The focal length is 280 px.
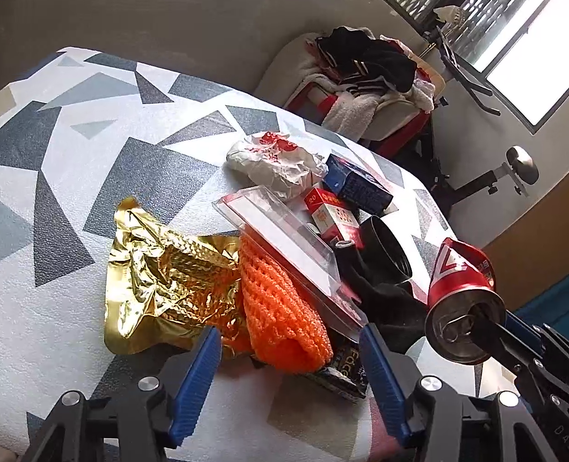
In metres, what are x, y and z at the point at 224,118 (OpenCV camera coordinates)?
(-0.093, -0.177, 0.414)

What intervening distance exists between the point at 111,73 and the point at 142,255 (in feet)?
1.313

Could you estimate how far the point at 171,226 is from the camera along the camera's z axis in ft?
0.801

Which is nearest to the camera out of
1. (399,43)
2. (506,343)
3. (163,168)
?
(506,343)

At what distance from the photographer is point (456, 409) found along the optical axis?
57mm

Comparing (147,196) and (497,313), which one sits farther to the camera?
(147,196)

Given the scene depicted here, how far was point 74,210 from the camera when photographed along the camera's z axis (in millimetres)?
201

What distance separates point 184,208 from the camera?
10.40 inches

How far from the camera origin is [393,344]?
0.768 feet

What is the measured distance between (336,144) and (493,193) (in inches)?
43.29

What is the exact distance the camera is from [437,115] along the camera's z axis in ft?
4.699

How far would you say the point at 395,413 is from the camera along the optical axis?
66 mm

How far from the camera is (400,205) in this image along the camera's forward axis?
20.36 inches

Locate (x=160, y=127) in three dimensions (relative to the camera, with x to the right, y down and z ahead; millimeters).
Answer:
(-161, -137, 327)

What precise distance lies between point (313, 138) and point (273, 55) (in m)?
0.887

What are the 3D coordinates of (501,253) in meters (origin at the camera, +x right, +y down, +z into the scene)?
(0.833, 0.068, 0.852)

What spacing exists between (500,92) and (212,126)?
72.31 inches

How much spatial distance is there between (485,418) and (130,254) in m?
0.199

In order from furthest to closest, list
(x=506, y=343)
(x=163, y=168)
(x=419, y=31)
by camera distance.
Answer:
(x=419, y=31) > (x=163, y=168) > (x=506, y=343)

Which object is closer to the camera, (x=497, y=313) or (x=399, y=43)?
(x=497, y=313)

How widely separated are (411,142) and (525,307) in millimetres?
998

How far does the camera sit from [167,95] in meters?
0.388

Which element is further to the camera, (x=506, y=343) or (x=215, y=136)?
(x=215, y=136)
